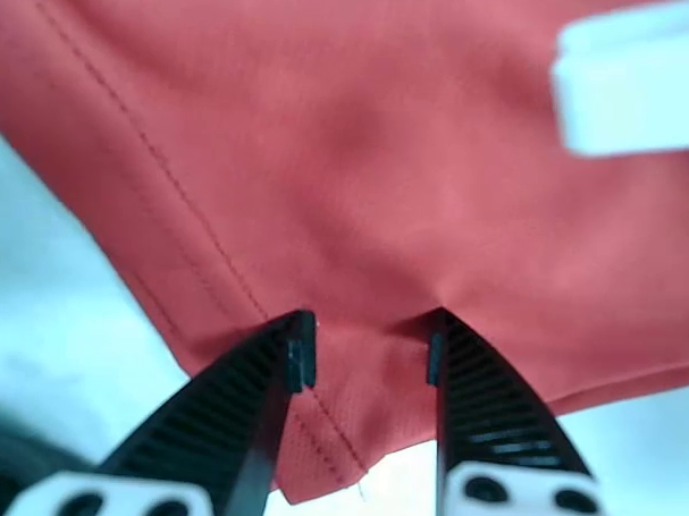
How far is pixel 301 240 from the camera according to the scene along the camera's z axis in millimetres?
121

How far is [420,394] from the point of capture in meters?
0.14

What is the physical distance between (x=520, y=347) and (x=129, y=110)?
0.11m

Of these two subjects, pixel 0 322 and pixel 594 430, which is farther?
pixel 594 430

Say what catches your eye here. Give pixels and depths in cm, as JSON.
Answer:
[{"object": "red shirt", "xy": [350, 165], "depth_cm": 11.5}]

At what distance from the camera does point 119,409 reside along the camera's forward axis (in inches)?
5.52

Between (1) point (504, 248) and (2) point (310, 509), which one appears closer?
(1) point (504, 248)

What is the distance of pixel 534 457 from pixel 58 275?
0.340 ft

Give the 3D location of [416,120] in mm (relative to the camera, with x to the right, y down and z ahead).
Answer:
(16, -31, 115)

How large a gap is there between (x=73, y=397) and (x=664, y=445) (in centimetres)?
18.2

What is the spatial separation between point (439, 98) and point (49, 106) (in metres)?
0.08

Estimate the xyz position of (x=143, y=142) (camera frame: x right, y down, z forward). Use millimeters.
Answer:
(-41, -24, 105)

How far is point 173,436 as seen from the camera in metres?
0.09

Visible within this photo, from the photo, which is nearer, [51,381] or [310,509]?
[51,381]

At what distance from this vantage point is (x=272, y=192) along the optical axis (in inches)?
4.55

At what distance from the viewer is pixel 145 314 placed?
122 millimetres

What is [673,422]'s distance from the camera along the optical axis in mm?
164

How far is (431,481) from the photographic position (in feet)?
0.56
